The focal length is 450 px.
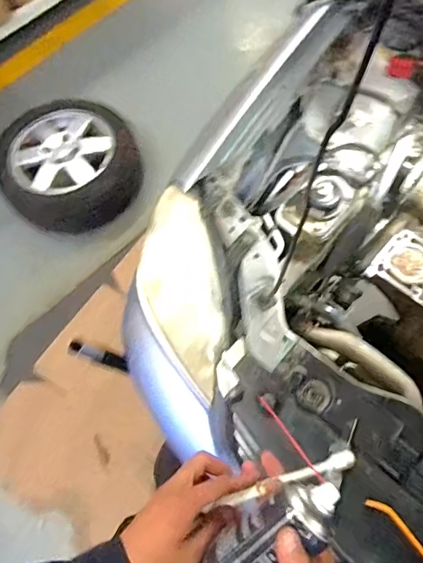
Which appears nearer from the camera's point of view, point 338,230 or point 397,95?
point 397,95

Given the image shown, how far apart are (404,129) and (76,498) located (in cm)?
146.1

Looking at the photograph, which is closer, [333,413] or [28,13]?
[333,413]

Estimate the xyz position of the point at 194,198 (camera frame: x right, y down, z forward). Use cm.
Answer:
(-3.0, -15.6, 85.2)

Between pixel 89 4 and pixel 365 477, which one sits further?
pixel 89 4

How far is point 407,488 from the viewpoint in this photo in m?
0.670

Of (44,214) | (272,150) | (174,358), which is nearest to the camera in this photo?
(174,358)

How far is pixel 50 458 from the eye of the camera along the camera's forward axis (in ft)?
4.887

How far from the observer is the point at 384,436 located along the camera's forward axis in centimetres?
68.3

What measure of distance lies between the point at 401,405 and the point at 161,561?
0.450m

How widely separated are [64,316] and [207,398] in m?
1.074

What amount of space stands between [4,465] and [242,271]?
3.781ft

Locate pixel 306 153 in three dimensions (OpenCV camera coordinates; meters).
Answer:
(0.226, -0.305, 1.054)

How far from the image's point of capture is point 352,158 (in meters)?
1.046

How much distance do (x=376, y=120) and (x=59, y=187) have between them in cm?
126.6

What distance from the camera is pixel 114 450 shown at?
4.986 ft

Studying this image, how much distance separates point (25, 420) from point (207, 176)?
3.581 feet

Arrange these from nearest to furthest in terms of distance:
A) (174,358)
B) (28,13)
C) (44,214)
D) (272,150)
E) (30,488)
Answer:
(174,358) < (272,150) < (30,488) < (44,214) < (28,13)

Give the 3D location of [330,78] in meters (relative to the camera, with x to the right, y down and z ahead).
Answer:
(0.260, -0.440, 0.960)

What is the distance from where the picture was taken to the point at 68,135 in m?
1.843

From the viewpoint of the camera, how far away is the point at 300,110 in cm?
101.4

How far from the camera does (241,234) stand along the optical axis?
83.4 centimetres

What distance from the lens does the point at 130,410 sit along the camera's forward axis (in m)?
1.561
